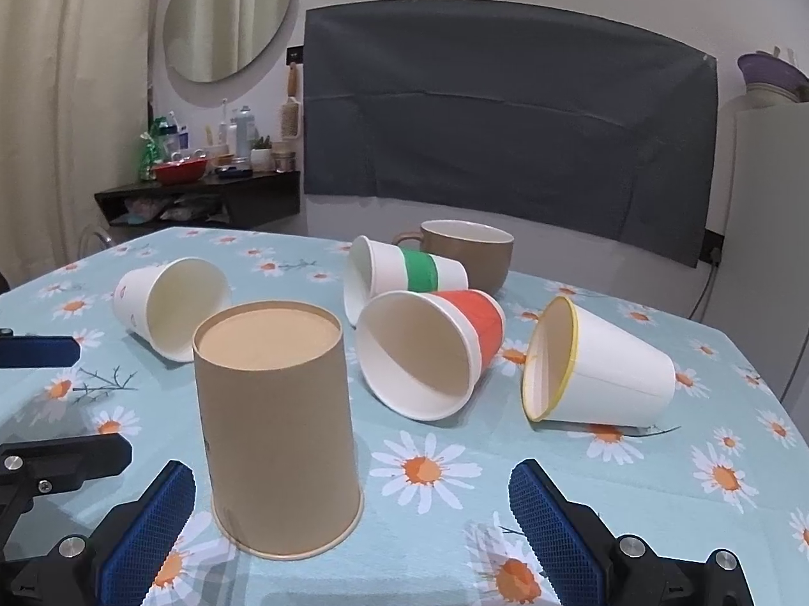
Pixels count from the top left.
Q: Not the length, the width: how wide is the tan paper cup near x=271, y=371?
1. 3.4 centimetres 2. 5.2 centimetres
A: 2
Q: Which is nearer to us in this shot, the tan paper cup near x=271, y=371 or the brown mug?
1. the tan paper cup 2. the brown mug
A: 1
